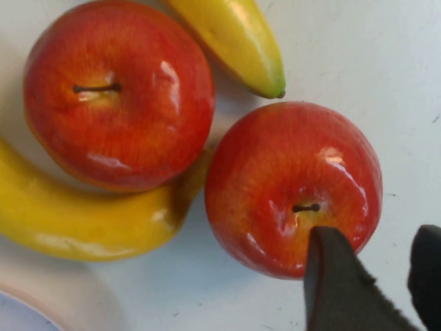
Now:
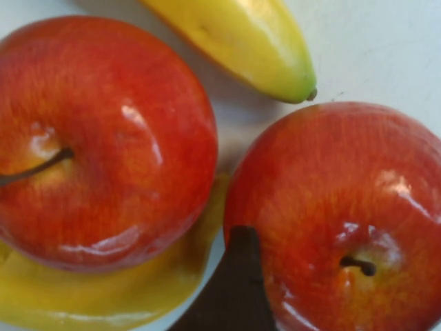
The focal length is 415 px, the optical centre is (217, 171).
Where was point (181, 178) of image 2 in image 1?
[192, 119]
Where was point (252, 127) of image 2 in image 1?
[233, 118]
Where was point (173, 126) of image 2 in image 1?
[192, 81]
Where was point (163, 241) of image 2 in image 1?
[171, 168]
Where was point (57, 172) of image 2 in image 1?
[105, 101]
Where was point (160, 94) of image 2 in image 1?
[187, 59]
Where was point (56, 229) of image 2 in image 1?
[99, 139]
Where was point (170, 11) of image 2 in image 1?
[191, 16]
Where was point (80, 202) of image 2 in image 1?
[121, 122]
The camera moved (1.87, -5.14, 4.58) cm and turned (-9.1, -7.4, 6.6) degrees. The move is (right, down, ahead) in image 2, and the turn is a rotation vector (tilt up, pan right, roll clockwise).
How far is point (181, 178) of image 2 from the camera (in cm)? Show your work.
Match in image 1: (192, 119)
Lens distortion: small
Corrected for the turn = (192, 119) rotated by (9.1, 7.4, -6.6) degrees = (236, 50)
Shift in y = 50 - 178 = -128 px
Pixels from centre = 50 - 171 = -121 px
Depth = (focal length * move down - pixels from centre * move ahead) / shift = (415 * (-5.14) - (-121) * 4.58) / (-128) = (-2133.1 - (-554.18)) / (-128) = -1578.92 / (-128) = 12.3 cm
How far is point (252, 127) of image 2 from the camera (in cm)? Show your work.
Match in image 1: (233, 118)
Lens distortion: small
Corrected for the turn = (233, 118) rotated by (9.1, 7.4, -6.6) degrees = (278, 43)
Shift in y = 43 - 127 = -84 px
Pixels from centre = 43 - 171 = -128 px
Depth = (focal length * move down - pixels from centre * move ahead) / shift = (415 * (-5.14) - (-128) * 4.58) / (-84) = (-2133.1 - (-586.24)) / (-84) = -1546.86 / (-84) = 18.4 cm
